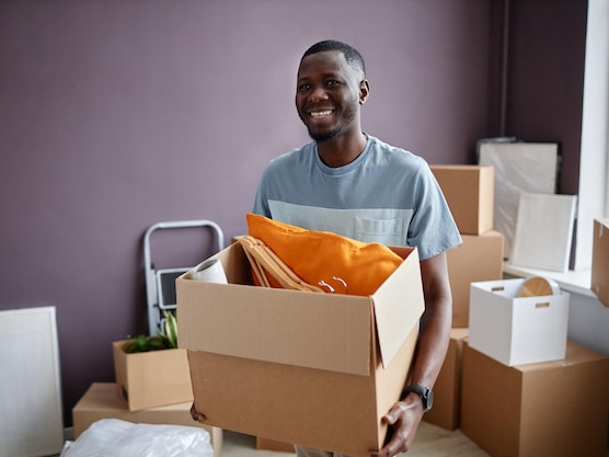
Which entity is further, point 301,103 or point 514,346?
point 514,346

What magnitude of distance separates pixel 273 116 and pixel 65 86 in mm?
923

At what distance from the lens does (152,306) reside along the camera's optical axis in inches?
108

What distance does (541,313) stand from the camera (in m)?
2.36

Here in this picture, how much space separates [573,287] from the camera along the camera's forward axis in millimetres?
2634

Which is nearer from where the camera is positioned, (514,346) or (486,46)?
(514,346)

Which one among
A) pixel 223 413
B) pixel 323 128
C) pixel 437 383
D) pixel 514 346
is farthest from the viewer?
pixel 437 383

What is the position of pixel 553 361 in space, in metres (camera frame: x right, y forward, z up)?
(0.97, 2.41, -0.52)

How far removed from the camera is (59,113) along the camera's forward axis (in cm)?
258

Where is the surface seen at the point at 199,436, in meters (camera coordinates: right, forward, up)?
(-0.36, 2.11, -0.71)

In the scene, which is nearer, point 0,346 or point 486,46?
point 0,346

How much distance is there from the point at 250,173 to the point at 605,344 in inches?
67.3

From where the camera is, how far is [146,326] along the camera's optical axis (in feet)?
9.17

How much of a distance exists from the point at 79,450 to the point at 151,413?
0.48m

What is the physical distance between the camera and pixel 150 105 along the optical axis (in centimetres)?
270

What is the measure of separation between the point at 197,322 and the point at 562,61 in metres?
2.52

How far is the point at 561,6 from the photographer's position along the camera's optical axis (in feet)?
9.53

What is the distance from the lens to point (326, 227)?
4.69ft

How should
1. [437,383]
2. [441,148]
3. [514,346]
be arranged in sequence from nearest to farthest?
[514,346] < [437,383] < [441,148]

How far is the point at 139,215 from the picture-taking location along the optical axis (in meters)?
2.74

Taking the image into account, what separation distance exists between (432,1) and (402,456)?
2.22m

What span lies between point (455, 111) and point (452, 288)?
1.03 m

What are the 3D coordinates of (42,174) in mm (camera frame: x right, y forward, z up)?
(-1108, 2582, 227)
